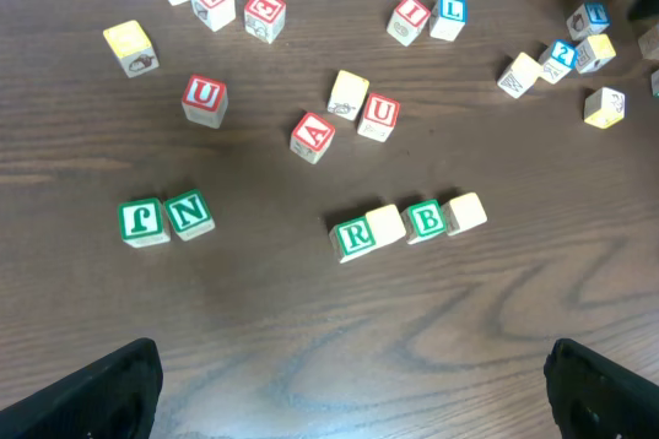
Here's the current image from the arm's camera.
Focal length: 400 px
Distance from camera: which is greater, the pale block at <381, 109> or the green-lettered block at <188, 212>? Use a full sentence. Between the pale block at <381, 109> and the green-lettered block at <188, 212>, the one lying at greater depth is the pale block.
Is the width of the green-lettered block at <188, 212> above 6 cm? Nope
Roughly how far is the green-lettered block at <188, 212> from the yellow block at <124, 36> in the actual scene in cm? Roughly is fine. Reply in plain English. Straight-line distance, the green-lettered block at <188, 212> to the yellow block at <124, 36>: 17 cm.
Planning a pinch grasp: is the yellow block at <124, 36> narrower than the 1.3 cm finger gap? Nope
